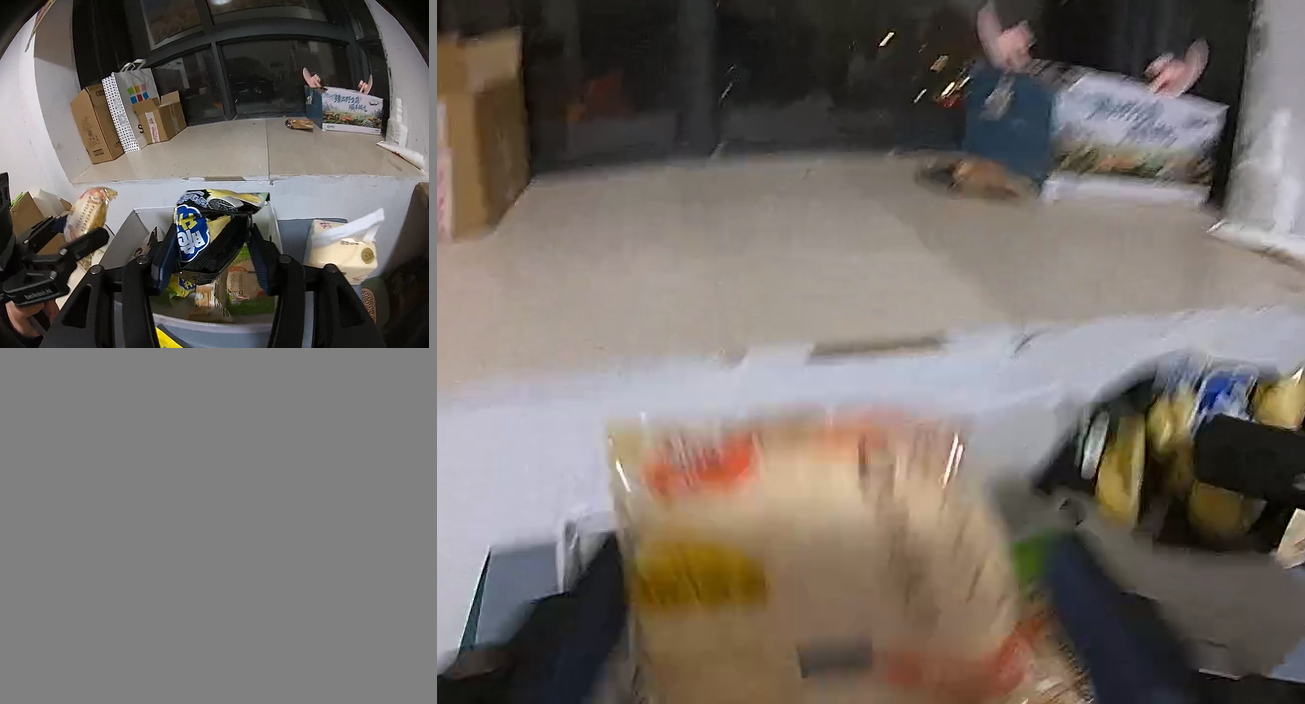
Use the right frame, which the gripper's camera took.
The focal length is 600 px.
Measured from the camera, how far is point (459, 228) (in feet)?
1.683

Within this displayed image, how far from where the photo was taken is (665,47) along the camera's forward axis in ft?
2.322

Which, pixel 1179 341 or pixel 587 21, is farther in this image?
pixel 587 21

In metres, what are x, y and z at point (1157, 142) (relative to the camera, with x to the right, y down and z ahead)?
(0.387, -0.284, 0.704)

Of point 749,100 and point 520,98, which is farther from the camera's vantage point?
point 749,100

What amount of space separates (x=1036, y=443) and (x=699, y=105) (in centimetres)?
65.6

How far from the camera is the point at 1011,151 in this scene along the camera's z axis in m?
0.745

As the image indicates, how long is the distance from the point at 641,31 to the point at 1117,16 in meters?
0.771

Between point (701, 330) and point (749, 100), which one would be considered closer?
point (701, 330)

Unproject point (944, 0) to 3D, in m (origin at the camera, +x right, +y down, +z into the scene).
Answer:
(0.115, -0.527, 0.784)

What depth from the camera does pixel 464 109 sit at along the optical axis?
1.504 feet

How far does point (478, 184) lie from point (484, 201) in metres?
0.019

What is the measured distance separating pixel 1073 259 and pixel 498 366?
46.7cm

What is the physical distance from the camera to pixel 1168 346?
44.2cm

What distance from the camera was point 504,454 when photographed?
313 mm

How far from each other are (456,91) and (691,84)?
0.349m

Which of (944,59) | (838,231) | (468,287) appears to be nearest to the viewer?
(468,287)

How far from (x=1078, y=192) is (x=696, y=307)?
0.523 m

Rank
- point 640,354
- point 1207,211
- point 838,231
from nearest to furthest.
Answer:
point 640,354, point 838,231, point 1207,211

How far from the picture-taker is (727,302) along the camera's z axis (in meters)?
0.398

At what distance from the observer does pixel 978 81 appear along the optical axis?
785 millimetres

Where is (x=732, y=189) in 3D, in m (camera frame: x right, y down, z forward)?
(-0.156, -0.186, 0.653)

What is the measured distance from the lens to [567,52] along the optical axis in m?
0.668
